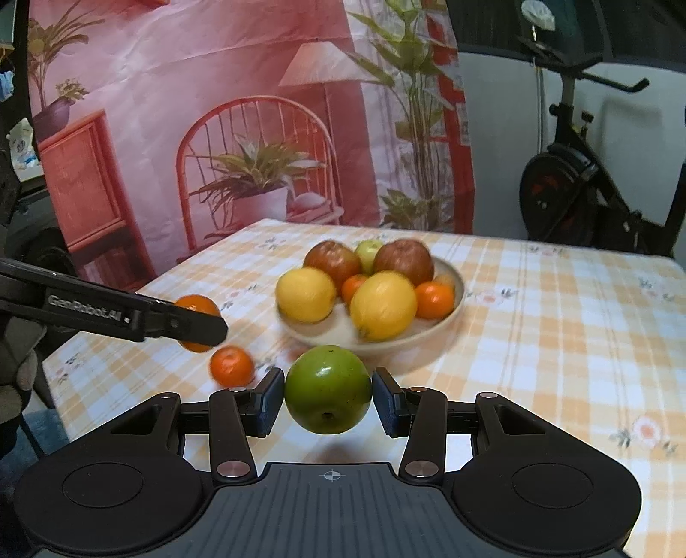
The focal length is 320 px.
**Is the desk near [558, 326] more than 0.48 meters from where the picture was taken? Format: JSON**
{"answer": false}

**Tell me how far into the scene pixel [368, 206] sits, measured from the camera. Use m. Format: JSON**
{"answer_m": 0.897}

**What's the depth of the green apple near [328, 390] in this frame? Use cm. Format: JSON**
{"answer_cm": 13.2}

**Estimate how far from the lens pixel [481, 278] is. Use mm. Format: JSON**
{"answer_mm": 353}

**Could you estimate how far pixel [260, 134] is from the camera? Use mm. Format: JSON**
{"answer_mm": 698}

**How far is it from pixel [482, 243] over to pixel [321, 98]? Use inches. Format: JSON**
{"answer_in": 22.2}

